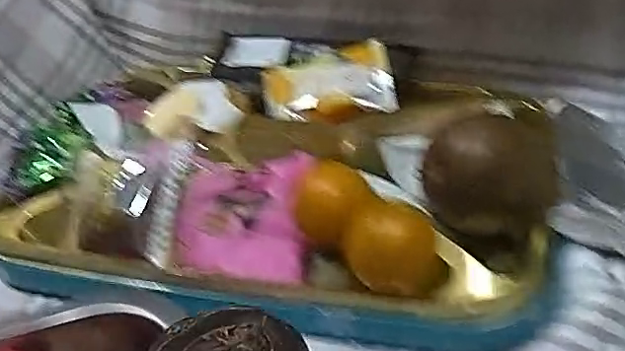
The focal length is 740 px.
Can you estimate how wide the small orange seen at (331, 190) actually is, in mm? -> 35 millimetres
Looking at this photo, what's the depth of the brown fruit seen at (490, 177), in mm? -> 319 millimetres
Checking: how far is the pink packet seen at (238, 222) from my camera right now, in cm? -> 34.9 centimetres
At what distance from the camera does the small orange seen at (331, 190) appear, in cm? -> 31.5 centimetres
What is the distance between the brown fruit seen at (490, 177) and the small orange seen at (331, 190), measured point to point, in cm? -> 7.4 centimetres
